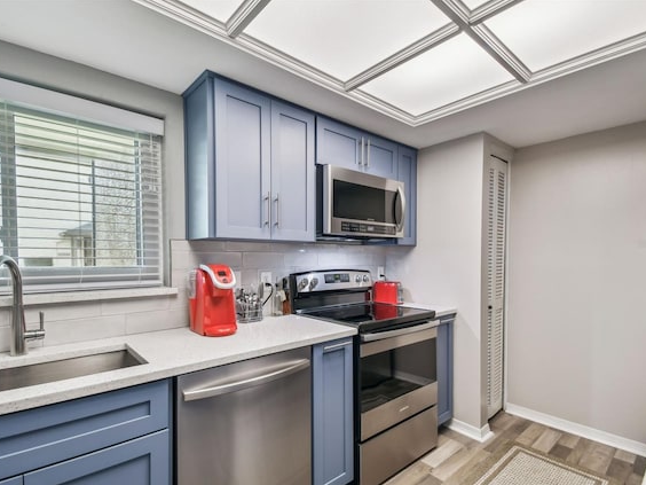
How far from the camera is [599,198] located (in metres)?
2.44

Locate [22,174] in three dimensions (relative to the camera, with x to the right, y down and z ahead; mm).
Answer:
(-1330, -299, 1448)

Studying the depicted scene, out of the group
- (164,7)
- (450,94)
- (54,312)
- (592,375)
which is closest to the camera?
(164,7)

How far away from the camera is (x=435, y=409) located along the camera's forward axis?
229 centimetres

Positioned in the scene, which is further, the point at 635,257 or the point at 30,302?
the point at 635,257

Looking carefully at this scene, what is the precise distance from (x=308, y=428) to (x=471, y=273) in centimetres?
157

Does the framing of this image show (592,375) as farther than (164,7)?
Yes

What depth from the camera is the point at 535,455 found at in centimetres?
222

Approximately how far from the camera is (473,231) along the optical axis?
97.1 inches

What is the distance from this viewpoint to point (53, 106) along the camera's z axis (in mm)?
1489

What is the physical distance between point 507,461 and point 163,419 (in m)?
2.12

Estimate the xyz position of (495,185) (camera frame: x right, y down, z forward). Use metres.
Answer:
(1.31, -0.44, 2.62)

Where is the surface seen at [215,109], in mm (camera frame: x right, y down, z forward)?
(-531, -657, 1650)

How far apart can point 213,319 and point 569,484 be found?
86.9 inches

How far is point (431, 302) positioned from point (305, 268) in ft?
3.51

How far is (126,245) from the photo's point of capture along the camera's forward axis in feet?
5.66

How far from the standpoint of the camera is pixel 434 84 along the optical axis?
6.09 feet

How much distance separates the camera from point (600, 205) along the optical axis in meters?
2.44

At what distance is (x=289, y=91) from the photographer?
1813 mm

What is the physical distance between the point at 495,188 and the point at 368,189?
1.05 metres

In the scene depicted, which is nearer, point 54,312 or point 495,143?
point 54,312

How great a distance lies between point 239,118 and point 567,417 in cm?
308

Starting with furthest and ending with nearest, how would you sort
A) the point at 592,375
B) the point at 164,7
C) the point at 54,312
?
the point at 592,375 → the point at 54,312 → the point at 164,7
